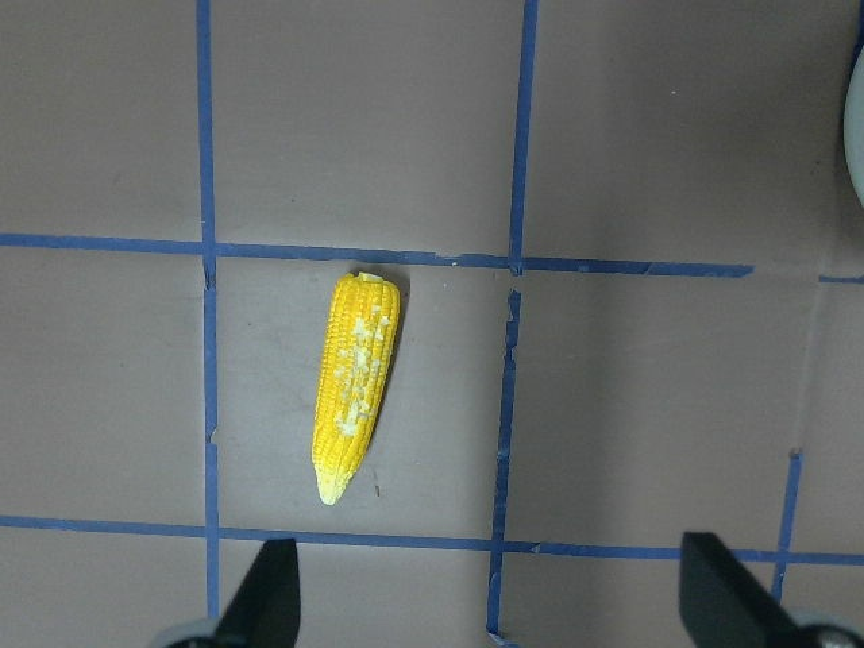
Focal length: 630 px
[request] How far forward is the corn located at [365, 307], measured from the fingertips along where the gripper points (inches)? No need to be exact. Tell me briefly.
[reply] The corn: 12 in.
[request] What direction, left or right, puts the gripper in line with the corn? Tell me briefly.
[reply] Easy: left.
